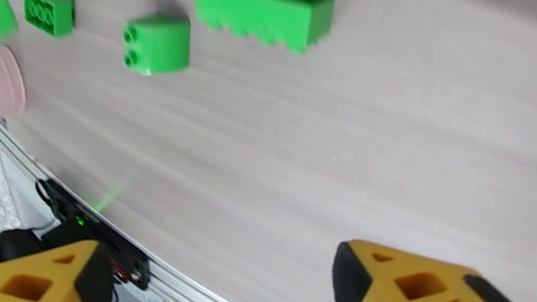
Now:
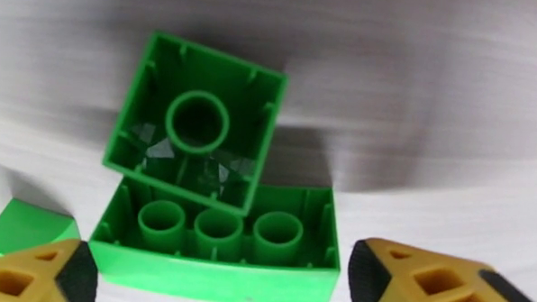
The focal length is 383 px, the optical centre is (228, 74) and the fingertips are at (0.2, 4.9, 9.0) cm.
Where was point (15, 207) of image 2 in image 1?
[154, 18]
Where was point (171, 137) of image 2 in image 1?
out of view
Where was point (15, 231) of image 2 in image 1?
[148, 33]
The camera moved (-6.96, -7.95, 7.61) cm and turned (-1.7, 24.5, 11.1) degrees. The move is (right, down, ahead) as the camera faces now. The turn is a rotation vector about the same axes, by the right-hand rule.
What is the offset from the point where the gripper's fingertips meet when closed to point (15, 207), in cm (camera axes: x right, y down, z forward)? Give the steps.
Same point in image 1: (154, 18)
Lens distortion: too large to triangulate
Depth ≈ 12.7 cm
Right of the camera ≈ -8.5 cm
Down from the camera ≈ 5.3 cm
Offset = (right, down, depth) - fingertips = (-8.5, 5.3, 12.7) - (0.2, 4.9, 9.0) = (-8.7, 0.4, 3.7) cm
Between the fingers? no
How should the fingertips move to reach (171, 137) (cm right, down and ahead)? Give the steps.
Same point in image 1: out of view, so can't triangulate
Depth ≈ 7.7 cm
Right of the camera = (x - centre x) × depth / focal length = (171 - 228) × 7.7 / 383 = -1.1 cm
Down from the camera = (y - centre y) × depth / focal length = (137 - 74) × 7.7 / 383 = 1.3 cm
Offset = (right, down, depth) - fingertips = (-1.1, 1.3, 7.7) - (0.2, 4.9, 9.0) = (-1.3, -3.6, -1.3) cm
Between the fingers? no
